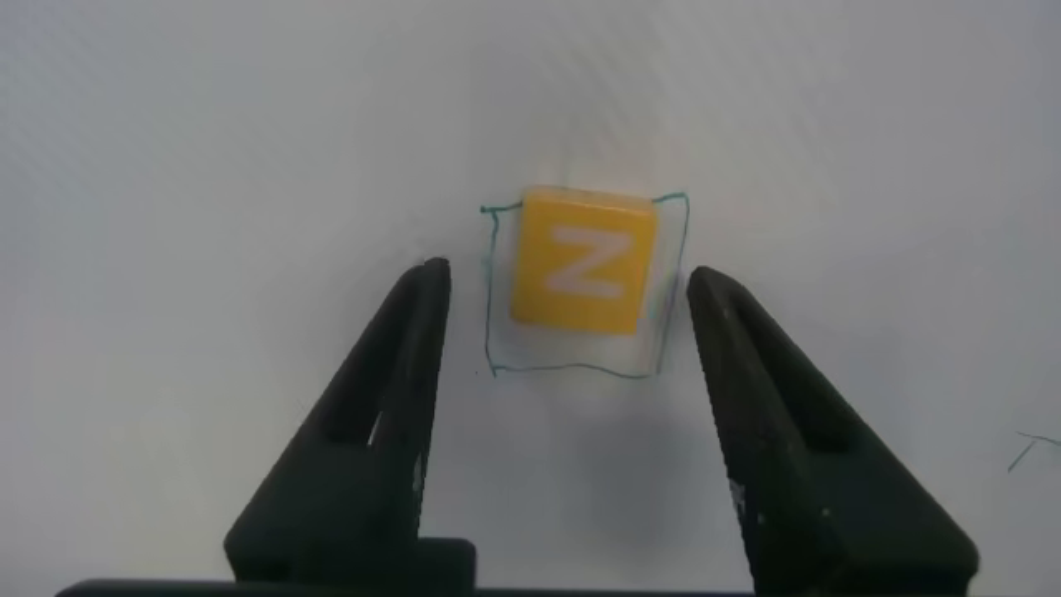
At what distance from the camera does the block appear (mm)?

126

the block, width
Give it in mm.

31

